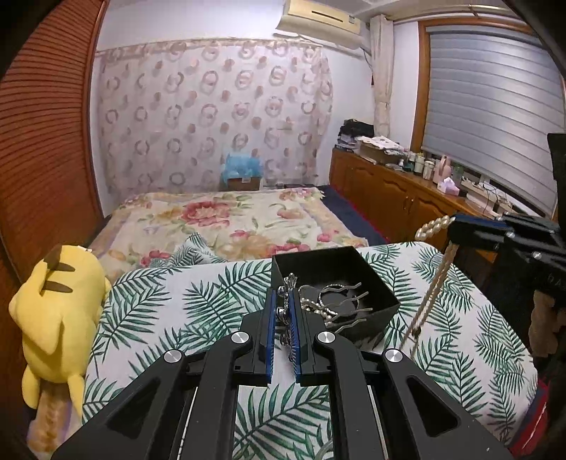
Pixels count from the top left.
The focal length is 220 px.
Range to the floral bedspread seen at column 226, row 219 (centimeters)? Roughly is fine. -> Around 107 centimeters.
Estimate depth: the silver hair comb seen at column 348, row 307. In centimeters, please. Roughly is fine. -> Around 28 centimeters.
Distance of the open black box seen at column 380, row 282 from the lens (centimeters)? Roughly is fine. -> The open black box seen at column 380, row 282 sits about 26 centimeters away.
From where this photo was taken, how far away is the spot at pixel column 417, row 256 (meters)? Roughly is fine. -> I'd say 0.41 meters.
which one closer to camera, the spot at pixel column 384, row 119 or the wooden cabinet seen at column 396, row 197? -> The closer one is the wooden cabinet seen at column 396, row 197.
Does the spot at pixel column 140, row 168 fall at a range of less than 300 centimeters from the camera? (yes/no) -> Yes.
